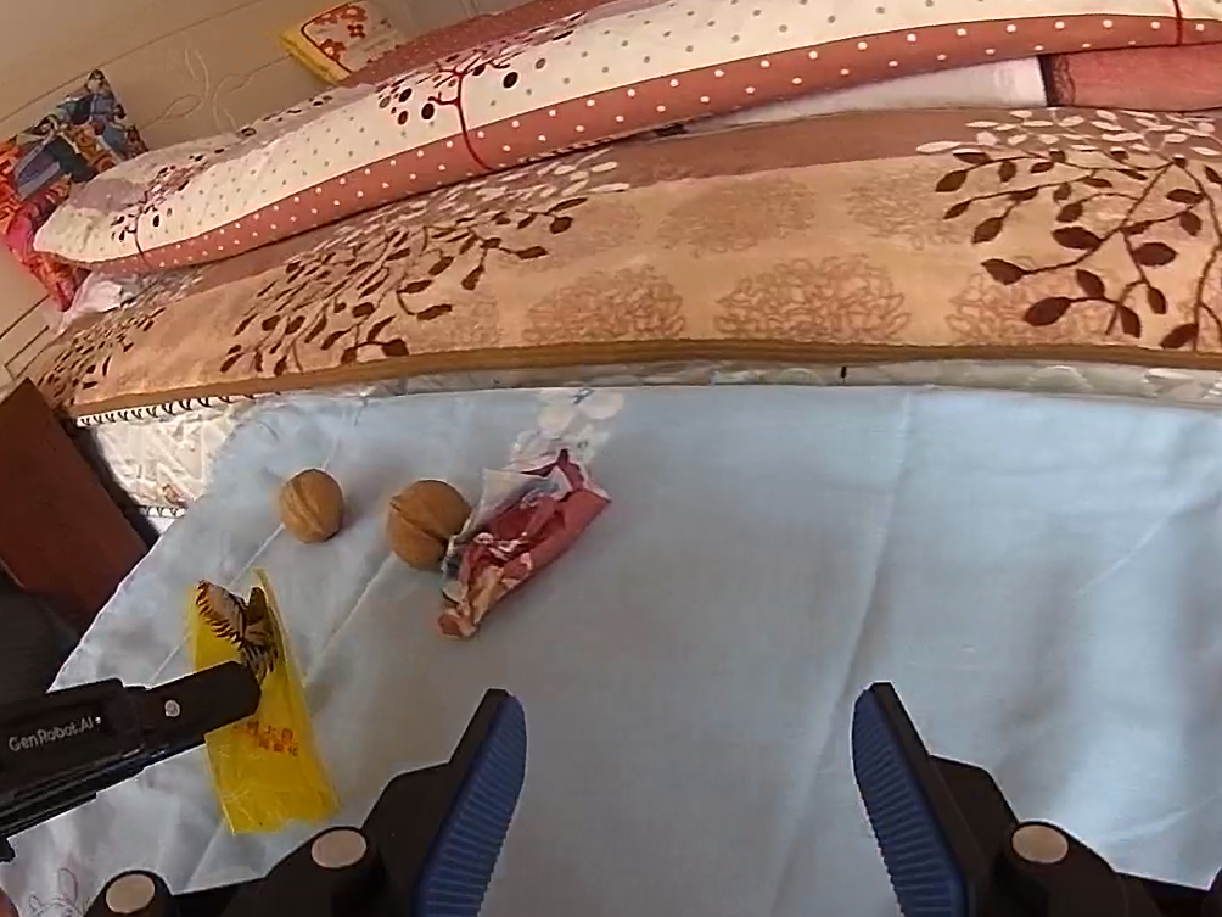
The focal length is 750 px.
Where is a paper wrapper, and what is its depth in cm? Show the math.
Location: (533, 509)
Edges: (476, 510), (534, 574)
Size in the image = √((534 - 476)² + (574 - 510)²) = 86 px
Real size ≈ 3.2 cm
Depth = focal length × real size / size in the image = 750 × 3.2 / 86 = 27.9 cm
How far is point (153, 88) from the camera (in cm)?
112.7
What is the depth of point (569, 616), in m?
0.26
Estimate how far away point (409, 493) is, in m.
0.28
